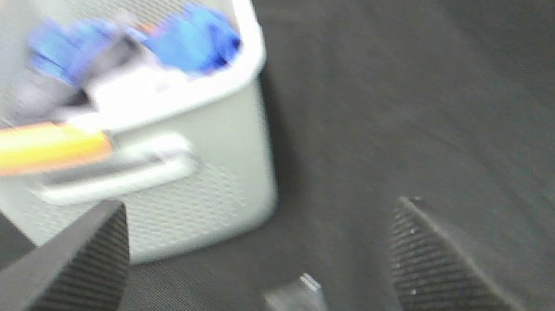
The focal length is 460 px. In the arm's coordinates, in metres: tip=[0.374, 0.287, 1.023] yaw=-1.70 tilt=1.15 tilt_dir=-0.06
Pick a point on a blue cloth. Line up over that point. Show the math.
Blue cloth: pixel (190, 40)
Going straight down, the gripper lands: below the picture
Gap right in the picture ≈ -0.103 m
Gap up in the picture ≈ 0.370 m
Picture right, in the arm's axes = (cos(yaw), sin(yaw)) = (cos(-1.70), sin(-1.70)) = (-0.129, -0.992)
Picture up, in the arm's axes = (-sin(yaw), cos(yaw)) = (0.992, -0.129)
Move = gap right × picture right + gap up × picture up = -0.103 × (-0.129, -0.992) + 0.370 × (0.992, -0.129) = (0.380, 0.054) m
New position = tip + move = (0.374, 0.287) + (0.380, 0.054) = (0.754, 0.341) m
Length of the move = √(0.380² + 0.054²) = 0.384 m
Lined up before moving (within 0.02 m)? 0.384 ≥ 0.02, so no
